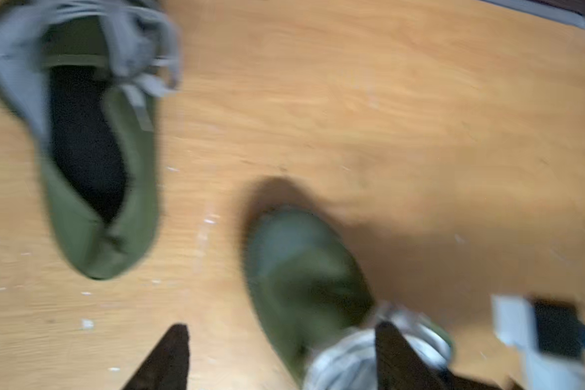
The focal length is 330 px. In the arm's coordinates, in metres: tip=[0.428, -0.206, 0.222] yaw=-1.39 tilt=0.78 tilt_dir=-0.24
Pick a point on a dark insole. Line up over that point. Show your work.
Dark insole: at (85, 150)
Where the gripper would land: (180, 265)
Gap right in the image: about -0.073 m
Gap up in the image: about 0.075 m
Image right, in the arm's axes = (cos(yaw), sin(yaw)) = (cos(-1.39), sin(-1.39)) = (0.180, -0.984)
Image up, in the arm's axes = (-sin(yaw), cos(yaw)) = (0.984, 0.180)
Move = gap right * image right + gap up * image up = -0.073 * (0.180, -0.984) + 0.075 * (0.984, 0.180) = (0.061, 0.085) m
Target = tip + move = (0.428, -0.206) + (0.061, 0.085) = (0.489, -0.121) m
Distance to move = sqrt(0.061^2 + 0.085^2) = 0.105 m
Lined up to begin with (within 0.02 m)? 0.105 >= 0.02, so no
